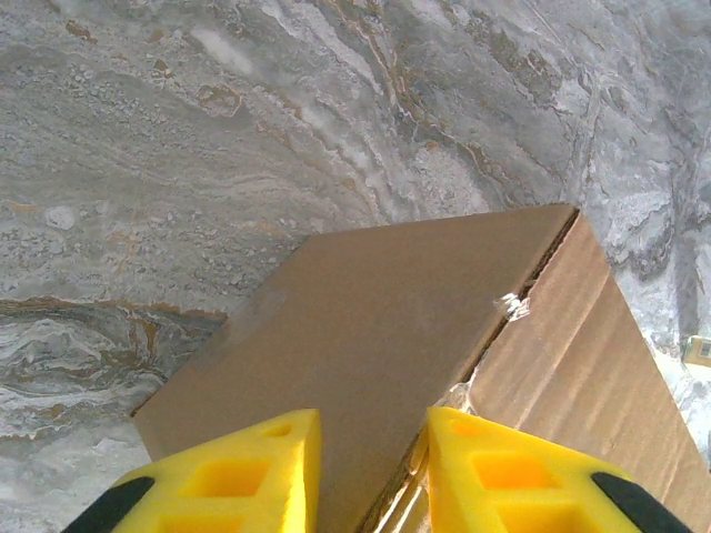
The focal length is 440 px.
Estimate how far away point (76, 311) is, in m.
0.192
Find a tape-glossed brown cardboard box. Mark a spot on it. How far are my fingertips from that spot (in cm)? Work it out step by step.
Where the fingertips would meet: at (367, 431), depth ~ 9.3 cm
Tape-glossed brown cardboard box: at (376, 317), depth ~ 13.6 cm
Ahead = object depth - fingertip depth = 13.6 - 9.3 = 4.3 cm
Right of the fingertips ~ 0.3 cm
Down from the fingertips ~ -1.9 cm
Distance = sqrt(ahead**2 + right**2 + down**2) = sqrt(4.3**2 + 0.3**2 + (-1.9)**2) = 4.7 cm
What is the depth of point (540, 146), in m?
0.375
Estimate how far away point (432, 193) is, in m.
0.307
